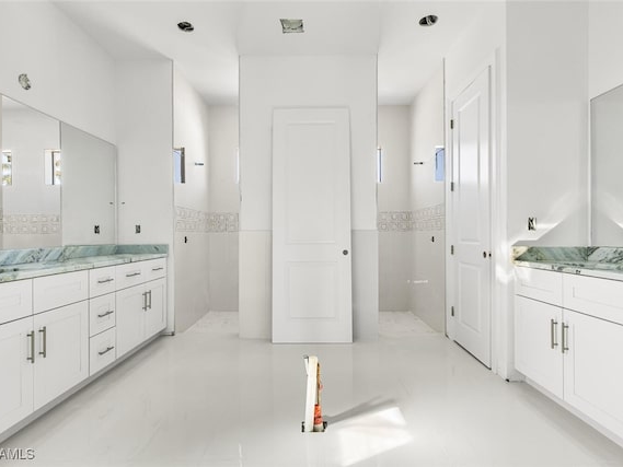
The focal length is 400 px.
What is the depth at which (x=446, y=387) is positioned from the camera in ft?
8.73

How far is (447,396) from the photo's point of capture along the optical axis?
2.51 meters

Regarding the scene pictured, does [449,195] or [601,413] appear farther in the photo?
[449,195]

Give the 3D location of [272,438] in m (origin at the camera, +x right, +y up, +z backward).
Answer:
(-0.20, -1.02, -1.98)

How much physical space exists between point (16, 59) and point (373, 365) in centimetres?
337

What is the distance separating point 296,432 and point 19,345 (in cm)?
144

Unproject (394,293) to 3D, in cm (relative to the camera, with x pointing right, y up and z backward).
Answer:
(113, -82, -543)

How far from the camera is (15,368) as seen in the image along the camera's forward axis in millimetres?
1914

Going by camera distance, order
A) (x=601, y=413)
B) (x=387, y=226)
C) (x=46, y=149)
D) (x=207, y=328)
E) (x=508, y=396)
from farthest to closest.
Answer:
(x=387, y=226) → (x=207, y=328) → (x=46, y=149) → (x=508, y=396) → (x=601, y=413)

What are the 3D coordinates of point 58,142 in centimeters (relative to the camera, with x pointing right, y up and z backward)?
(-201, 72, -315)

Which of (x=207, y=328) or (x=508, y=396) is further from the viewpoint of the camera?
(x=207, y=328)

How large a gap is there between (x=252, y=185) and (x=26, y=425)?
253 centimetres

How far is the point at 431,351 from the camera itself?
3527 millimetres

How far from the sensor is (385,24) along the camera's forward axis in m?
3.43

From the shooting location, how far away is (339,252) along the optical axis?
380cm

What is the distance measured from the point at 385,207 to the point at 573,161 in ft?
9.19

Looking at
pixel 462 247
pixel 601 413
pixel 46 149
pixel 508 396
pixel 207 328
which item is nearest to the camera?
pixel 601 413

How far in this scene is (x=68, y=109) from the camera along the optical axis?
3.30 meters

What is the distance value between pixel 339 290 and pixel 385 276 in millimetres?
1810

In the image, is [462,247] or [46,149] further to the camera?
[462,247]

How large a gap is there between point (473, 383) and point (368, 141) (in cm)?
232

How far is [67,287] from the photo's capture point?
7.80 feet

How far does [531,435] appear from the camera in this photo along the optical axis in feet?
6.61
